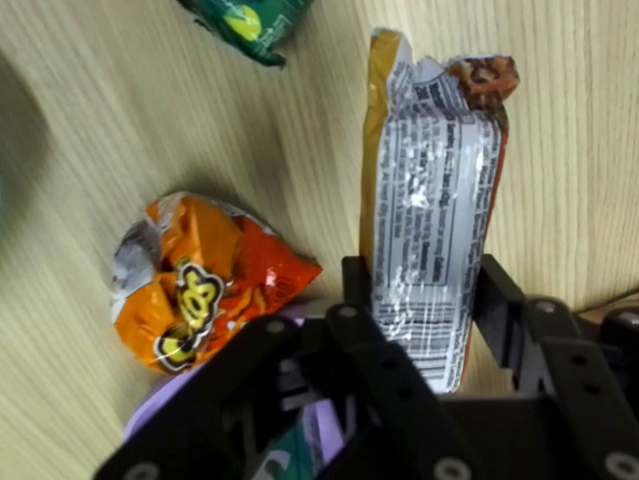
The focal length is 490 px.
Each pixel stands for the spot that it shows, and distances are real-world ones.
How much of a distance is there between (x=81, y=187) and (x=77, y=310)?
79mm

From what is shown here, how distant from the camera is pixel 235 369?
10.4 centimetres

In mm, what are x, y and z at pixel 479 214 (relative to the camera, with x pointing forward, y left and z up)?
(142, -47, 8)

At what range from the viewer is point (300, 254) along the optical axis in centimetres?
27.7

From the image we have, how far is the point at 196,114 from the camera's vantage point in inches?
9.08

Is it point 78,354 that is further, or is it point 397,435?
point 78,354

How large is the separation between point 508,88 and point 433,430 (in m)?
0.108

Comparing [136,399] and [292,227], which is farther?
[136,399]

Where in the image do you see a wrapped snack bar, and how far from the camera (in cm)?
(432,180), 13.8 cm

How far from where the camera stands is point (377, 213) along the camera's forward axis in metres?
0.144

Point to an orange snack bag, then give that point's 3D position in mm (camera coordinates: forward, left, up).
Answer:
[200, 287], at (208, 51, -20)

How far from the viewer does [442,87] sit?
0.143m

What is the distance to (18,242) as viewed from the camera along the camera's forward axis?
0.257 metres

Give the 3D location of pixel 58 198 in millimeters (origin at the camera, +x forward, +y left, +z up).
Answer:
(246, 130, 21)

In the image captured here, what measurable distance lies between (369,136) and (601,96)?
0.550ft

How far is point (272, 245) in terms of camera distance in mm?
256

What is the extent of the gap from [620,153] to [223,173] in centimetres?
21.3

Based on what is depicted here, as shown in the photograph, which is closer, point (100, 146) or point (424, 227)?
point (424, 227)

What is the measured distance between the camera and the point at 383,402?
3.40 inches
